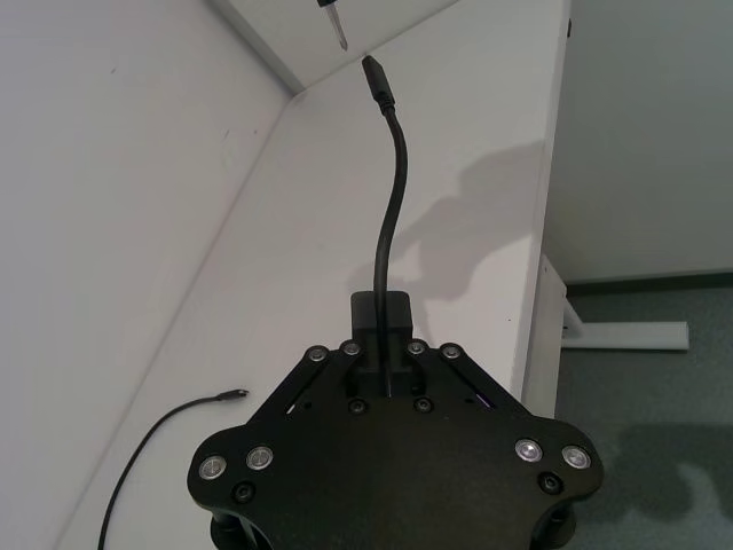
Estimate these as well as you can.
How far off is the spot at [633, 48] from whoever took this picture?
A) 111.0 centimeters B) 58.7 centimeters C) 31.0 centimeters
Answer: B) 58.7 centimeters
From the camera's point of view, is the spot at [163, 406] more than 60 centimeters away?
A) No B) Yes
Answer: A) No
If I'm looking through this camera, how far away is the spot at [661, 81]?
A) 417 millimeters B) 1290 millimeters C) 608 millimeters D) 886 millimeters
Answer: C) 608 millimeters
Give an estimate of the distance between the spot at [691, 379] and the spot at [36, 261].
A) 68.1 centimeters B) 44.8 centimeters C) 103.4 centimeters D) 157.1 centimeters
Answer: C) 103.4 centimeters
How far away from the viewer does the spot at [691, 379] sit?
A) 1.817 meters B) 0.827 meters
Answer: B) 0.827 meters
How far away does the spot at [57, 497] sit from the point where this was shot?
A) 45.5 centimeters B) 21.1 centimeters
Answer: A) 45.5 centimeters
